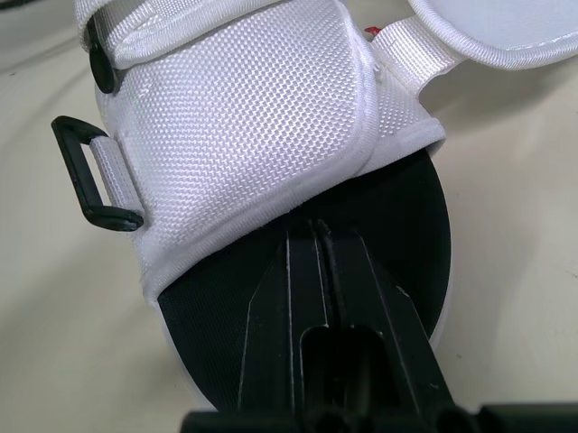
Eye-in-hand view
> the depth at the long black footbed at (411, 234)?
4.0 in
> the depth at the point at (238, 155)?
3.6 in
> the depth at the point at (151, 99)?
4.1 in
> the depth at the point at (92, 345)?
4.4 in
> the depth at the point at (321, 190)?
3.6 in
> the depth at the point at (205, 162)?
3.7 in
